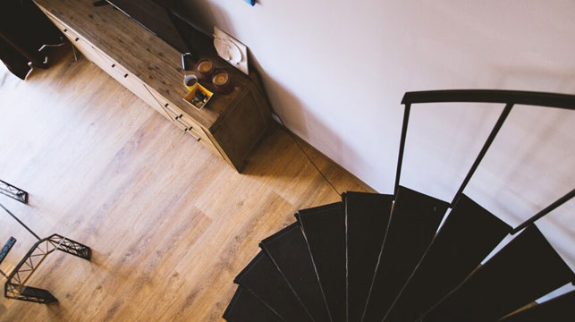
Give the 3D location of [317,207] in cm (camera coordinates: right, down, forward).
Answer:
(17, 26, 204)

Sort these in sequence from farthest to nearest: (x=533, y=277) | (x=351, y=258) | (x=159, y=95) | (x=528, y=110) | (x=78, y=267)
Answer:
(x=78, y=267)
(x=159, y=95)
(x=351, y=258)
(x=533, y=277)
(x=528, y=110)

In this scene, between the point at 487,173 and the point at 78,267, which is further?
the point at 78,267

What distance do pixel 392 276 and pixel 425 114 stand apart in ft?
2.35

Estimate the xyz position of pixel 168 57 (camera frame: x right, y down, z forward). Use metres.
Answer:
(-0.77, -0.67, 2.38)

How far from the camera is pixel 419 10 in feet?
3.70

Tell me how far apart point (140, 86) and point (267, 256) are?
1.51 m

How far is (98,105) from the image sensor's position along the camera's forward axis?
3314 millimetres

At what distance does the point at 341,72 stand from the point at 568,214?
1089 mm

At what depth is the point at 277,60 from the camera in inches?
81.3

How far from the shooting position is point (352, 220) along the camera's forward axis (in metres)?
1.78

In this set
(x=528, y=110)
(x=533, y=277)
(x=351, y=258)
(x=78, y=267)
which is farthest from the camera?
(x=78, y=267)

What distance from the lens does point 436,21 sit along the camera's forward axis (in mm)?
1117

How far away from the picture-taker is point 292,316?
80.7 inches

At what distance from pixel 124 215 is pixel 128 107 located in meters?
0.97

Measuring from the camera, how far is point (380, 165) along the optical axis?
2.22 metres

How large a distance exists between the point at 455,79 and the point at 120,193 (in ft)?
8.70

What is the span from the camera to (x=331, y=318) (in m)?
1.83

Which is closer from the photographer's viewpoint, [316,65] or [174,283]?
[316,65]

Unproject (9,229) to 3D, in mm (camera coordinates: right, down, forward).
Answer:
(-2324, 572, 3068)

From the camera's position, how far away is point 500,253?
4.91ft

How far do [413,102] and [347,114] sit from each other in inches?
36.2
